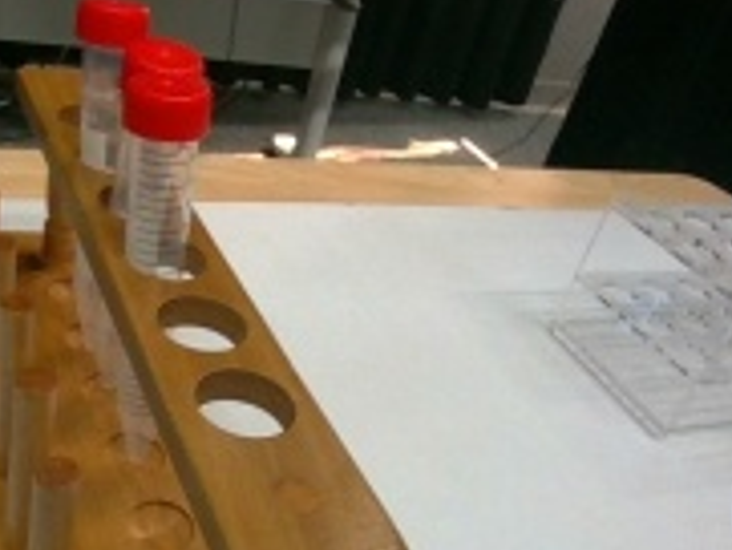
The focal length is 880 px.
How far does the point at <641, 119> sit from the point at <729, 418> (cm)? 131.0 cm
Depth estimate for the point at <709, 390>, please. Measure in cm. 43.5 cm
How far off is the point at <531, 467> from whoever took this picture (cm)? 34.5 cm
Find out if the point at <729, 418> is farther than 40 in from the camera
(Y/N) N
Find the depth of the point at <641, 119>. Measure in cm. 164.8 cm
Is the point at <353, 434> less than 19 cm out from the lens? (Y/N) N
